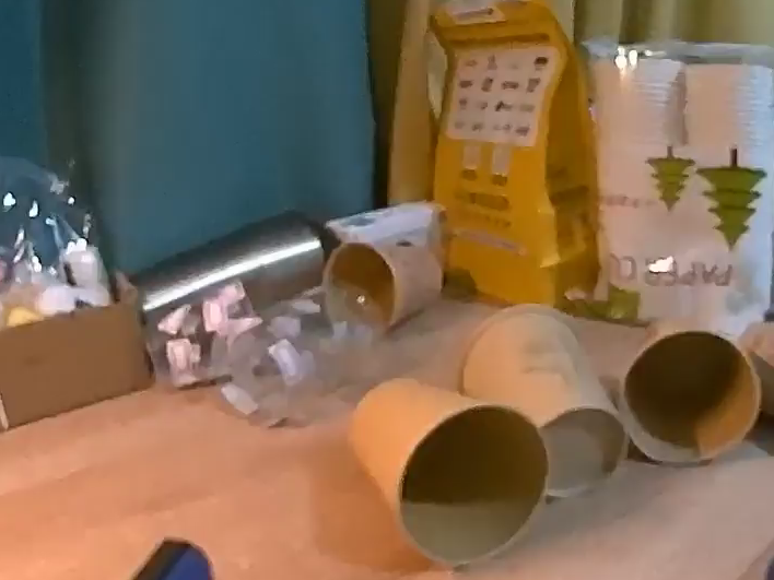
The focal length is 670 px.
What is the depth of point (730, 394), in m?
0.347
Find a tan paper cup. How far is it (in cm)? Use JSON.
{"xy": [527, 359], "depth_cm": 31.7}
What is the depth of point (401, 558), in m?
0.272
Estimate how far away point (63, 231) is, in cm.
41.2
